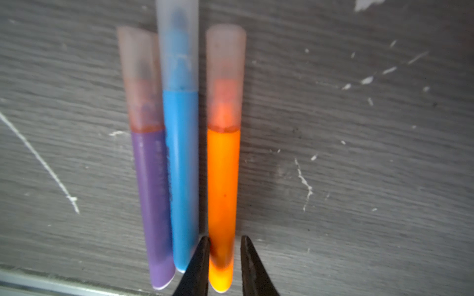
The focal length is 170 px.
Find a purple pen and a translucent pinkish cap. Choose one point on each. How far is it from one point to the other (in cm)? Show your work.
Purple pen: pixel (147, 167), depth ≈ 7.5 cm
Translucent pinkish cap: pixel (142, 114), depth ≈ 6.8 cm
Gap across the image ≈ 2.1 cm
Depth gap = 7.5 - 6.8 = 0.7 cm
Distance = √(gap across the image² + depth gap²) = √(2.1² + 0.7²) = 2.2 cm
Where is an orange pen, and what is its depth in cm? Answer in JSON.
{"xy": [223, 178], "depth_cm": 7.3}
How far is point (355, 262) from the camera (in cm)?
10.7
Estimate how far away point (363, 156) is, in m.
0.082
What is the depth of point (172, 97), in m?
0.065
